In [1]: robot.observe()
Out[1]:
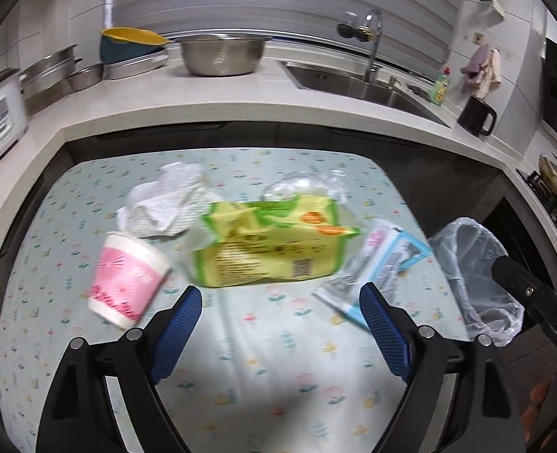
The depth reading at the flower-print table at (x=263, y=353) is 7.5 in.
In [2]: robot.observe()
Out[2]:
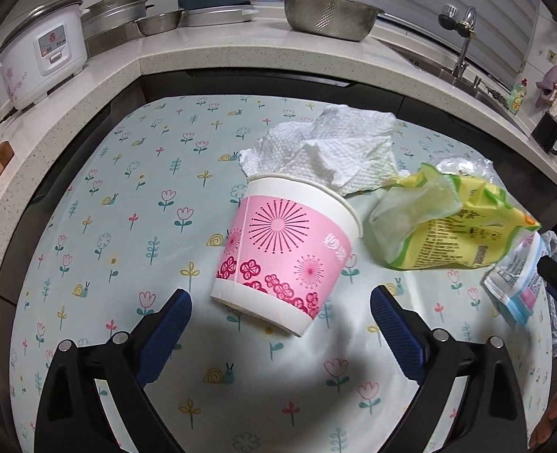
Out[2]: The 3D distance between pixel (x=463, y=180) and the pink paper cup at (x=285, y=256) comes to 4.8 in.
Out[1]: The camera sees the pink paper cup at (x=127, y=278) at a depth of 6.9 in.
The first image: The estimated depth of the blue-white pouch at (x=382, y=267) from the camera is 7.9 in.
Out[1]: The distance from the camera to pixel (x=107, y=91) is 17.2 in.
